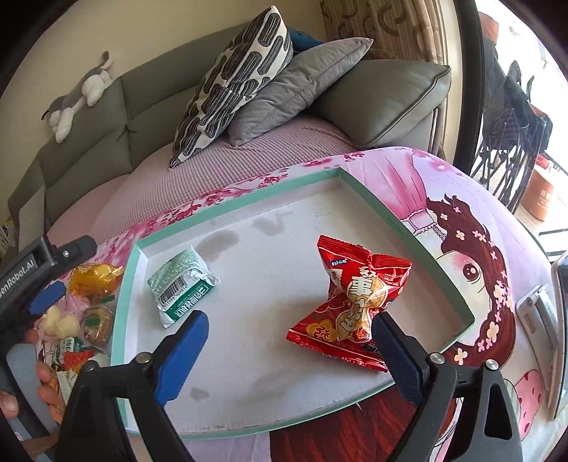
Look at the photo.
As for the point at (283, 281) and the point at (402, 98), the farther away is the point at (402, 98).
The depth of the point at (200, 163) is 41cm.
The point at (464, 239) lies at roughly 18cm from the camera.
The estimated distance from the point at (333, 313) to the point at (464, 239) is 17cm.
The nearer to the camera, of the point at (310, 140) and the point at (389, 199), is the point at (389, 199).
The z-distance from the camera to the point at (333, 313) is 14cm.
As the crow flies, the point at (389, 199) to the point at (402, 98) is 26cm.
